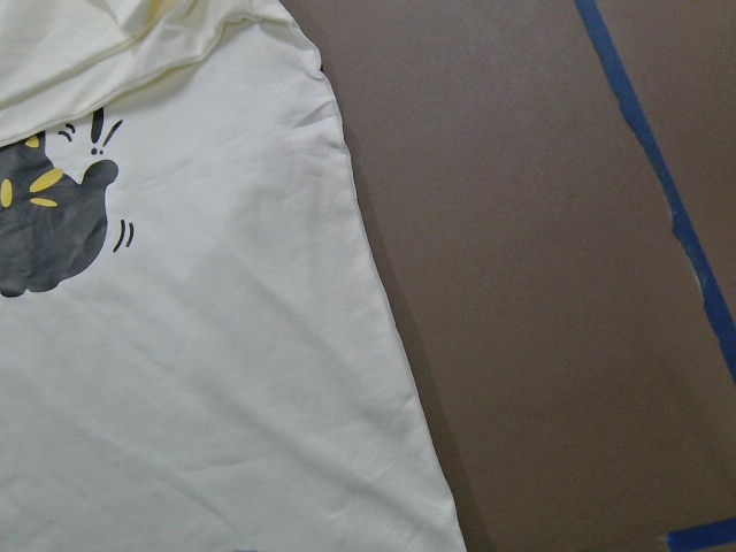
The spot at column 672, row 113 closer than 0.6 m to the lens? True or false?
true
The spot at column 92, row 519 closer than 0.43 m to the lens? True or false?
true
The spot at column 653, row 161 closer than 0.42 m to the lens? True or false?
true
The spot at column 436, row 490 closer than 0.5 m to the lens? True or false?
true
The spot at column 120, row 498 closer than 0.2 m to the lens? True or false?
false
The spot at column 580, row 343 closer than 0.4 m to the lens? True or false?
true
